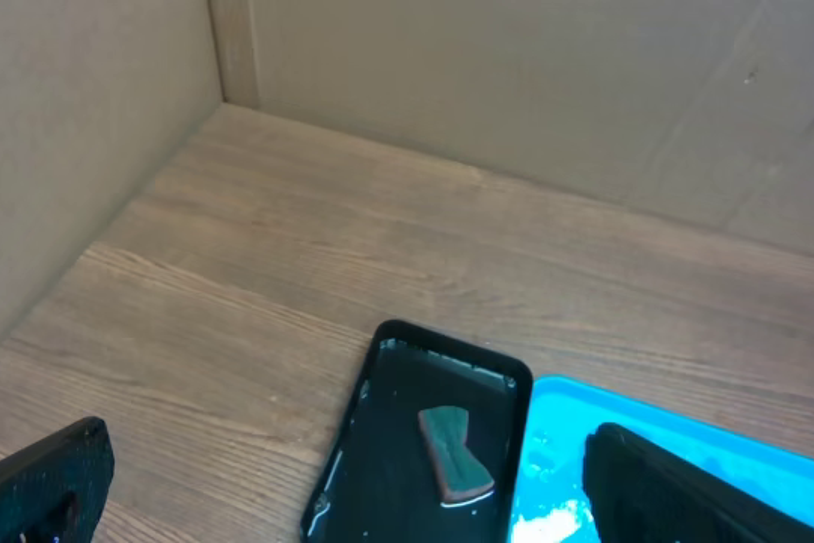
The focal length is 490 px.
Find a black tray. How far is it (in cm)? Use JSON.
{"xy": [376, 503], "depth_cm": 50.1}
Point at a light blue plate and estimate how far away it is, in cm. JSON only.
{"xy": [781, 477], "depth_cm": 52.8}
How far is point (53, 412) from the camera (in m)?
0.547
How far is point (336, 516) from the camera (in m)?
0.491
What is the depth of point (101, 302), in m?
0.638
